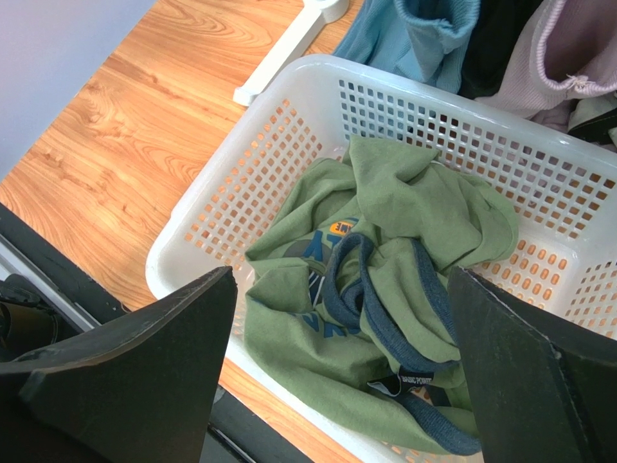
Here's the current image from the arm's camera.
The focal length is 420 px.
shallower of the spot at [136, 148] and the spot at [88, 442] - the spot at [88, 442]
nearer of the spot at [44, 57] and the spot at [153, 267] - the spot at [153, 267]
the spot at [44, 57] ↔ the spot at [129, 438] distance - 27.8 inches
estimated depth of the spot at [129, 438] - 3.2 inches
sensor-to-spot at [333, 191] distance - 15.4 inches
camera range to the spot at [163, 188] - 20.8 inches
